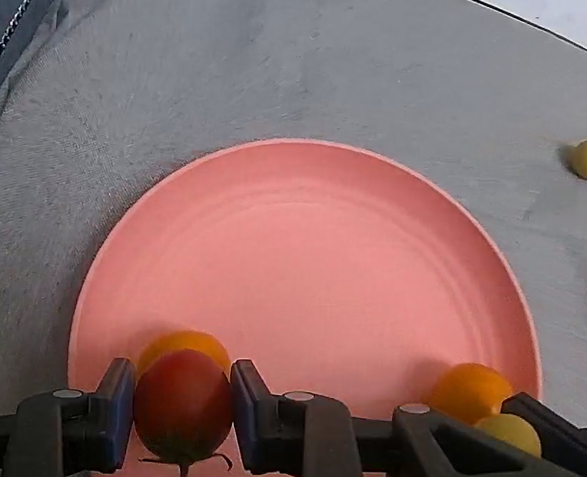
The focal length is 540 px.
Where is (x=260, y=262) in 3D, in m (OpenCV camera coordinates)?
(-0.014, 0.010, 0.227)

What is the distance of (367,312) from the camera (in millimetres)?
231

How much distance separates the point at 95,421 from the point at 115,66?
0.201 meters

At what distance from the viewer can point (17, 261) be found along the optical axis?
185mm

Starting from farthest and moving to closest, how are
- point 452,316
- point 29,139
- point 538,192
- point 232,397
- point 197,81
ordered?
1. point 538,192
2. point 197,81
3. point 452,316
4. point 29,139
5. point 232,397

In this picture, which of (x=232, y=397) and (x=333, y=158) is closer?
(x=232, y=397)

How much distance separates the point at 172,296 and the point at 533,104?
0.287 meters

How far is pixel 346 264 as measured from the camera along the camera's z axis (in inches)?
9.36

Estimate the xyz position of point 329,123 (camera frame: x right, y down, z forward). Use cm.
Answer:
(2.1, -6.2, 28.7)

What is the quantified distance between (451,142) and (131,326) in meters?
0.213

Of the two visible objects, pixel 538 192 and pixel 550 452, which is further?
pixel 538 192

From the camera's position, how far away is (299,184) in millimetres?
243

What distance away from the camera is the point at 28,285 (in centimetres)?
18.4

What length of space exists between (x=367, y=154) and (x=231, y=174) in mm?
65

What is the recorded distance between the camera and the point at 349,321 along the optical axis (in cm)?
22.8

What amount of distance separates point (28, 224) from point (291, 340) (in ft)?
0.386

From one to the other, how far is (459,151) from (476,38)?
0.118 metres

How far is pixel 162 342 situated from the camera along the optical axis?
18.0 cm

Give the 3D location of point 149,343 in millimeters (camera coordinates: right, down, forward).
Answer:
(-54, 40, 193)

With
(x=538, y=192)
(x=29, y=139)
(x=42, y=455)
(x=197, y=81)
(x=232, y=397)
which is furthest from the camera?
(x=538, y=192)

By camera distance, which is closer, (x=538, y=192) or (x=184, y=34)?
(x=184, y=34)

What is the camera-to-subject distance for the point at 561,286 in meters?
0.279

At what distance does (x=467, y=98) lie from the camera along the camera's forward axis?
1.079ft
